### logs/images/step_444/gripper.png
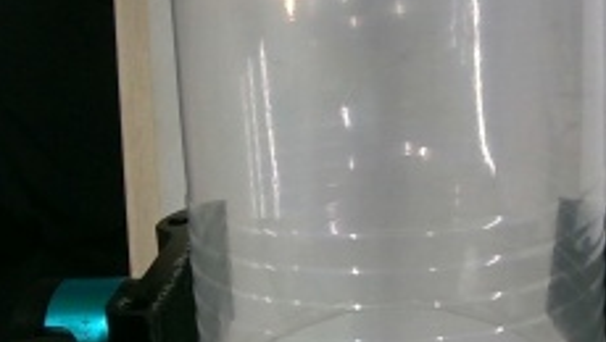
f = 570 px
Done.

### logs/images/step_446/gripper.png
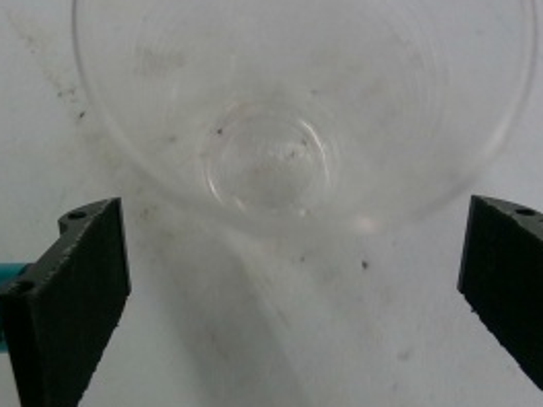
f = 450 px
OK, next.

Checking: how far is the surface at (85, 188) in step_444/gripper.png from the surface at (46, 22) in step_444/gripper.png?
10.7cm
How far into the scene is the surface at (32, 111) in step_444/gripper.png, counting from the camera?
35.8cm
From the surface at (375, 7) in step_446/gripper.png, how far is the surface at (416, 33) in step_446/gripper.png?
1.9cm
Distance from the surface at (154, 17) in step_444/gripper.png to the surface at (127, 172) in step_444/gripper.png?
5.6cm
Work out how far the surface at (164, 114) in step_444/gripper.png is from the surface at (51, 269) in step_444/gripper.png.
20.7cm
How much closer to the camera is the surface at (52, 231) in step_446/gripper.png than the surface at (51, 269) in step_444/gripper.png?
21.2cm
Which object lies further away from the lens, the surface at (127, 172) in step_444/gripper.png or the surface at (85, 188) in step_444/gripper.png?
the surface at (85, 188) in step_444/gripper.png
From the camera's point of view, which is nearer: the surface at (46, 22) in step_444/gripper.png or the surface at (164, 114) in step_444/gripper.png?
the surface at (164, 114) in step_444/gripper.png
